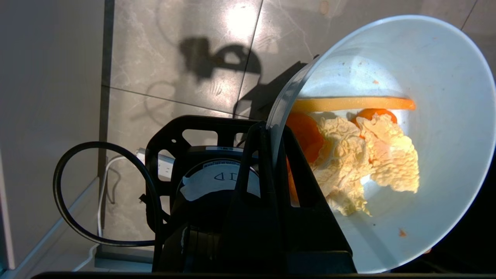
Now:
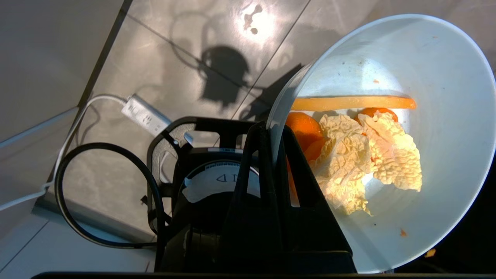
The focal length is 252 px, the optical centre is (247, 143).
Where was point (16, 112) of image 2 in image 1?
[51, 207]
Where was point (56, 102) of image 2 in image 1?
[79, 183]
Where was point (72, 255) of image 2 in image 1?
out of view
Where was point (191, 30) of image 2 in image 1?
[166, 80]
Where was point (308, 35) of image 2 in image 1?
[268, 46]
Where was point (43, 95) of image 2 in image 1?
[66, 185]
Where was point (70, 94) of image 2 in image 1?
[87, 171]
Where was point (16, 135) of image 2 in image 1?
[57, 221]
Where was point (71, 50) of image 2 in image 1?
[73, 144]
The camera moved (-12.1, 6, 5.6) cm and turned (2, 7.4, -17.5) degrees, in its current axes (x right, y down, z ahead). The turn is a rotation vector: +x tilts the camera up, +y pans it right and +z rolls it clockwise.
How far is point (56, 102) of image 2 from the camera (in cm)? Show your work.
Match in image 1: (79, 183)
Lens distortion: small
With the camera's turn undone = (79, 183) rotated by (-2, -7.4, 17.5) degrees = (21, 133)
Disparity in x = 21 - 56 = -35 px
Pixels from centre = 21 - 247 = -226 px
Depth = (focal length · move right - pixels from centre · move ahead) / disparity = (252 · (-12.1) - (-226) · 5.6) / (-35) = (-3049.2 - (-1265.6)) / (-35) = -1783.6 / (-35) = 51.0 cm
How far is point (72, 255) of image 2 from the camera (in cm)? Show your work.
Match in image 1: out of view, so can't triangulate
Depth by eye ≈ 70.1 cm
